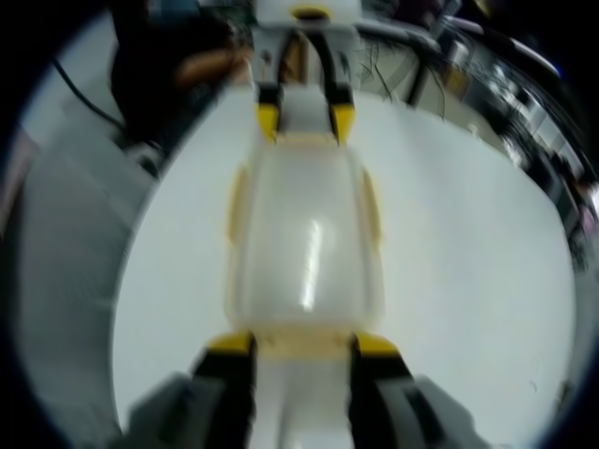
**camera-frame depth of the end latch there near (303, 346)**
Its depth is about 0.11 m.

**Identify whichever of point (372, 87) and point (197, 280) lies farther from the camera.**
Looks like point (372, 87).

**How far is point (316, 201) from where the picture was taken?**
0.16 m or so.

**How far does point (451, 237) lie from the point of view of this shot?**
Roughly 0.16 m from the viewpoint.

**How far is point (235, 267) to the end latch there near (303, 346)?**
0.08 m

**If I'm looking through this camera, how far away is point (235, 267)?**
Close to 0.14 m.

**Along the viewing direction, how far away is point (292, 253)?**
Looks like 0.15 m.

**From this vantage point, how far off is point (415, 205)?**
Roughly 0.17 m.

